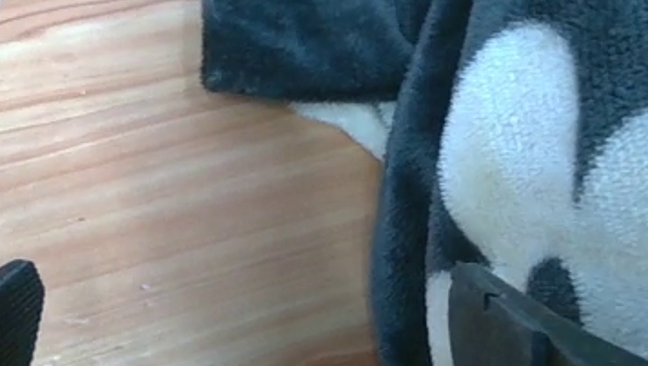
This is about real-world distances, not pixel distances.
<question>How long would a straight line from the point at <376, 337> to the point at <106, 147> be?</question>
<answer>About 91 millimeters</answer>
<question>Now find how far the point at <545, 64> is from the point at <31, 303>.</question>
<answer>About 104 millimeters</answer>
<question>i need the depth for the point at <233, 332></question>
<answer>About 204 millimeters</answer>
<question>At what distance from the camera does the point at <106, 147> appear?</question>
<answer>About 212 millimeters</answer>
